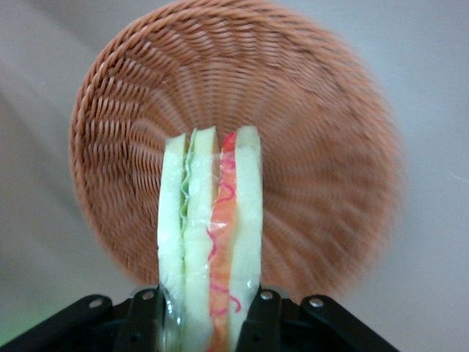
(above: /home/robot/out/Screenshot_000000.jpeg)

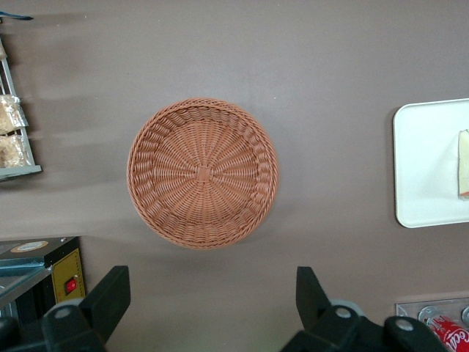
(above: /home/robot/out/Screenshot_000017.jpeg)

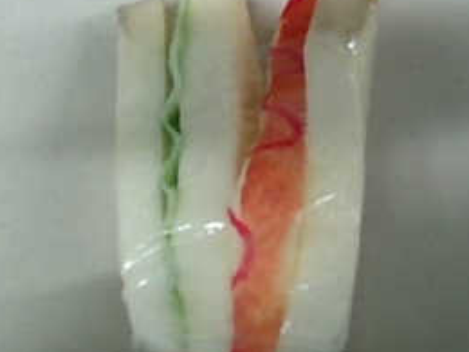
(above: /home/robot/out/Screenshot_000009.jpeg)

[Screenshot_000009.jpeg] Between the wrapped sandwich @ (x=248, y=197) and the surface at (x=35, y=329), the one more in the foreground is the wrapped sandwich @ (x=248, y=197).
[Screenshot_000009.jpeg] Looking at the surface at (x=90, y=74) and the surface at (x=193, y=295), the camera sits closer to the surface at (x=193, y=295).
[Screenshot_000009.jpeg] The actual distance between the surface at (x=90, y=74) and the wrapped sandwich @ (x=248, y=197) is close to 7.0 cm.
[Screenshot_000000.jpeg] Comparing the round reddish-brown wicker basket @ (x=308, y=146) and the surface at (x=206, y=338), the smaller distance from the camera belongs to the surface at (x=206, y=338).
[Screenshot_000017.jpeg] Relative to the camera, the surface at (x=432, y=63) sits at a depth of 58.3 cm.
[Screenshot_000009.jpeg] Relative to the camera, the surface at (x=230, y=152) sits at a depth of 12.5 cm.
